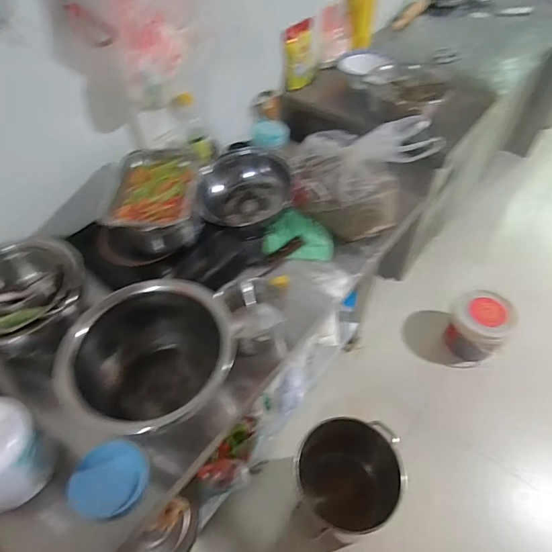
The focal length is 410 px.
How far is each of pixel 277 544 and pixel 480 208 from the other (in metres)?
1.618

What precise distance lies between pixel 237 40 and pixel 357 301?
0.949m

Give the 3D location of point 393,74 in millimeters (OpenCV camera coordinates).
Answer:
(348, -598, 1223)

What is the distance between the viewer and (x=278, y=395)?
1353mm

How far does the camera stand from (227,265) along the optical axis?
98.0 cm

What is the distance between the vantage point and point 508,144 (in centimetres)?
235.9

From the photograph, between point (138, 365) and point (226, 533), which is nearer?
point (138, 365)

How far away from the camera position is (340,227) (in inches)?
41.36

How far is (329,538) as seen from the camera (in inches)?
51.37

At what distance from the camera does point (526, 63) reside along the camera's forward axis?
1.802 m

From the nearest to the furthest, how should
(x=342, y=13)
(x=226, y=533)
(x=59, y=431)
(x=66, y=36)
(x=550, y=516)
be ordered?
1. (x=59, y=431)
2. (x=66, y=36)
3. (x=226, y=533)
4. (x=342, y=13)
5. (x=550, y=516)

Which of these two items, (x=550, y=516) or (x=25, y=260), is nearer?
(x=25, y=260)

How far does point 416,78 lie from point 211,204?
72.4cm

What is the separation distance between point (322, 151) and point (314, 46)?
0.588m

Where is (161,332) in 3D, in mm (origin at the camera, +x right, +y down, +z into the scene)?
(-227, 113, 817)

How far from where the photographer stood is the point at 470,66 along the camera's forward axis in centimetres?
152.2

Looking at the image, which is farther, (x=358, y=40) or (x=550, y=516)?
(x=550, y=516)

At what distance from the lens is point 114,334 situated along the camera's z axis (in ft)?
2.686

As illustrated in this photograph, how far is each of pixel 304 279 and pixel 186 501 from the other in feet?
2.369

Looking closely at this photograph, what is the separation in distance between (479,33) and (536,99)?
0.579 m

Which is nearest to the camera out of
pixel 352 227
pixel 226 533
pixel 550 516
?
pixel 352 227

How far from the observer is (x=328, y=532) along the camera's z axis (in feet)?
4.295

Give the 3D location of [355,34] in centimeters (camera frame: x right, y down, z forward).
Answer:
(28.7, -87.0, 148.3)
